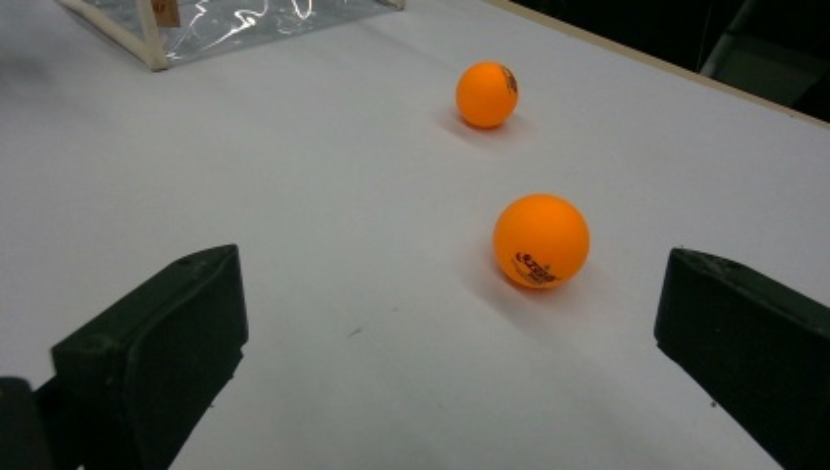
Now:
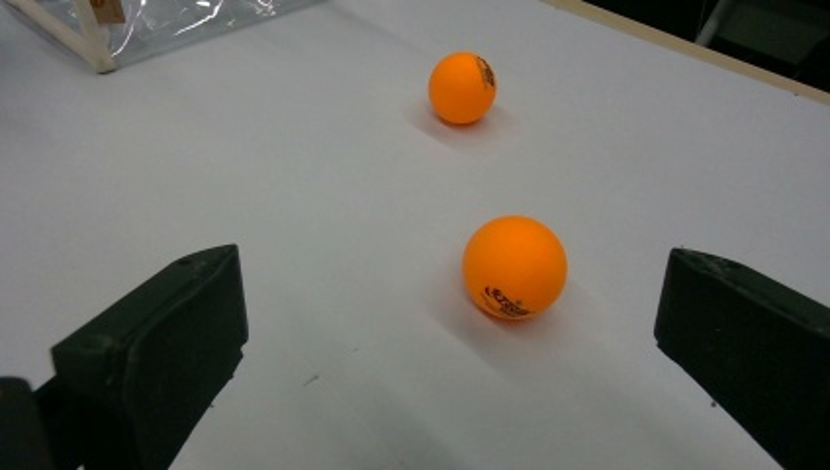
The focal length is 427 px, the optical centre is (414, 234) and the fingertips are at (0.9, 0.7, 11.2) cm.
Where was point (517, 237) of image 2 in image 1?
[545, 211]
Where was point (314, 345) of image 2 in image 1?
[356, 304]
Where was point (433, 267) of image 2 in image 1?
[463, 244]
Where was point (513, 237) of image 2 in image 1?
[542, 211]
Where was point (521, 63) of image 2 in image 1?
[539, 79]
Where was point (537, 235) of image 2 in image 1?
[563, 211]
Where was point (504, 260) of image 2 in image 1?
[534, 230]
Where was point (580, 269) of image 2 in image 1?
[599, 251]
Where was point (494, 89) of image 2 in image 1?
[516, 95]
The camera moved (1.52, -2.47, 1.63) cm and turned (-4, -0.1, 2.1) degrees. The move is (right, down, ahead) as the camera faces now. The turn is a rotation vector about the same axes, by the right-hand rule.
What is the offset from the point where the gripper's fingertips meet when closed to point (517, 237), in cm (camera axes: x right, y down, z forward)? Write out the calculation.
Match in image 1: (545, 211)
Lens distortion: small
Corrected for the turn = (545, 211) rotated by (4, 0.1, -2.1) degrees = (545, 176)
Shift in y = 176 - 237 = -61 px
Pixels from centre = 176 - 234 = -58 px
Depth = (focal length · move down - pixels from centre · move ahead) / shift = (427 · (-2.47) - (-58) · 1.63) / (-61) = (-1054.69 - (-94.54)) / (-61) = -960.15 / (-61) = 15.7 cm
Right of the camera = (x - centre x) · depth / focal length = (517 - 414) · 15.7 / 427 = 3.8 cm
Down from the camera = (y - centre y) · depth / focal length = (237 - 234) · 15.7 / 427 = 0.1 cm
Offset = (right, down, depth) - fingertips = (3.8, 0.1, 15.7) - (0.9, 0.7, 11.2) = (2.9, -0.6, 4.5) cm
If I closed now, would that point be between the fingertips? no
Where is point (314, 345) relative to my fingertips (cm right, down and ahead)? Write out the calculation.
Match in image 1: (356, 304)
Lens distortion: small
Corrected for the turn = (356, 304) rotated by (4, 0.1, -2.1) degrees = (359, 276)
Shift in y = 276 - 345 = -69 px
Pixels from centre = 276 - 234 = 42 px
Depth = (focal length · move down - pixels from centre · move ahead) / shift = (427 · (-2.47) - 42 · 1.63) / (-69) = (-1054.69 - 68.46) / (-69) = -1123.15 / (-69) = 16.3 cm
Right of the camera = (x - centre x) · depth / focal length = (314 - 414) · 16.3 / 427 = -3.8 cm
Down from the camera = (y - centre y) · depth / focal length = (345 - 234) · 16.3 / 427 = 4.2 cm
Offset = (right, down, depth) - fingertips = (-3.8, 4.2, 16.3) - (0.9, 0.7, 11.2) = (-4.7, 3.5, 5.1) cm
If I closed now, would that point be between the fingertips? no
